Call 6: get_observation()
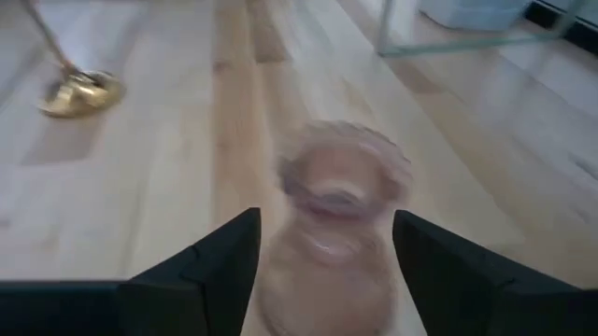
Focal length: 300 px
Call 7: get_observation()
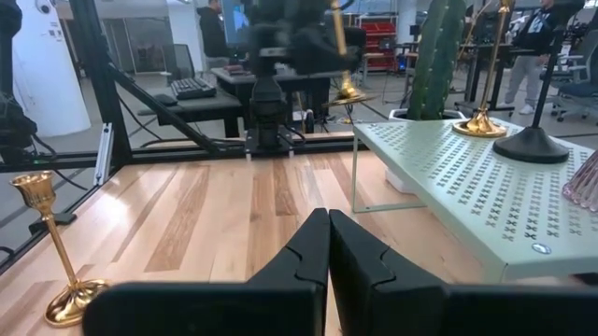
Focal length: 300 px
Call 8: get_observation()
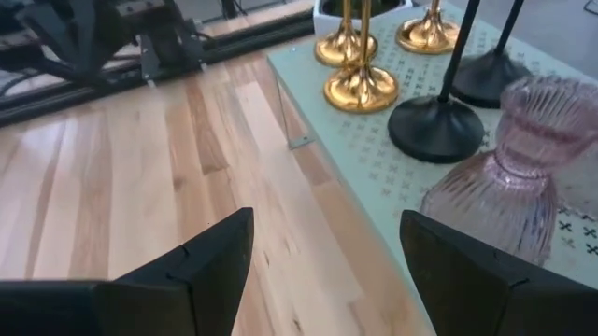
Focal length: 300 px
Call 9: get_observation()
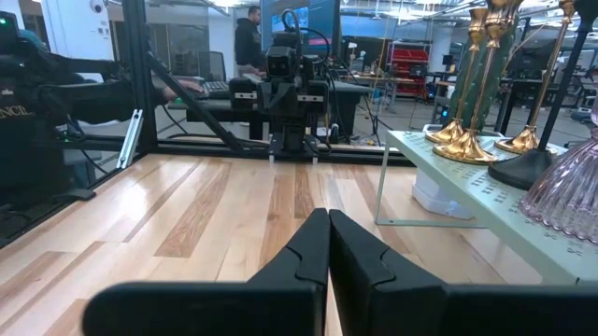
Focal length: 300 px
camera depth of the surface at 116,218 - 456 mm
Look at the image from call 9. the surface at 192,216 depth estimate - 477 mm
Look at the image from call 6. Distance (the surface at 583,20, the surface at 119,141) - 485 mm
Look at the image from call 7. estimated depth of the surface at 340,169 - 679 mm
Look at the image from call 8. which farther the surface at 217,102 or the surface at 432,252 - the surface at 217,102
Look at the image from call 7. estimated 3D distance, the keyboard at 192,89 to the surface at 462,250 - 1130 mm
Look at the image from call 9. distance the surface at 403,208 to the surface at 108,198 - 507 mm
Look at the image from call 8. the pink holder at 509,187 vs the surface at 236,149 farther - the surface at 236,149
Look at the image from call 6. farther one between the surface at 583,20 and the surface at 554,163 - the surface at 583,20
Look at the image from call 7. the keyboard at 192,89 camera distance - 1227 mm
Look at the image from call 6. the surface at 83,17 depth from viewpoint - 408 mm
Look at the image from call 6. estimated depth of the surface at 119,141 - 234 mm
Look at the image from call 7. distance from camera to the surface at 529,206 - 227 mm
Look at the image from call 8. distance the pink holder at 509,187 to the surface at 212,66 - 585 mm
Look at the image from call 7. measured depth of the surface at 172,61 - 4155 mm
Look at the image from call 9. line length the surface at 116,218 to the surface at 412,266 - 494 mm
